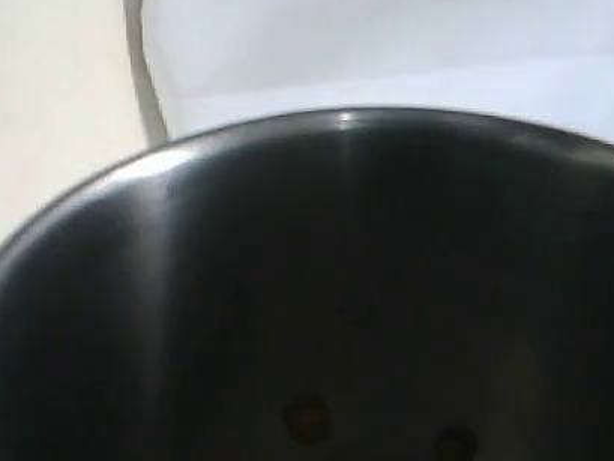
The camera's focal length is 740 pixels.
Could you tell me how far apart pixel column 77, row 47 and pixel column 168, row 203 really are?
15.2 inches or so.
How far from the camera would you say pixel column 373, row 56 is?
That's 17.9 inches.
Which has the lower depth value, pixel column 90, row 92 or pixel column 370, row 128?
It's pixel column 370, row 128.
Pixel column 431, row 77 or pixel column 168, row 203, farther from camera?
Pixel column 431, row 77 is further away.
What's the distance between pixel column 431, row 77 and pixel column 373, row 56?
~1.5 inches
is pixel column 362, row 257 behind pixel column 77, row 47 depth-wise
Nope.
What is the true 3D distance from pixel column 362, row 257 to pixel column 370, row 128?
Roughly 0.8 inches.
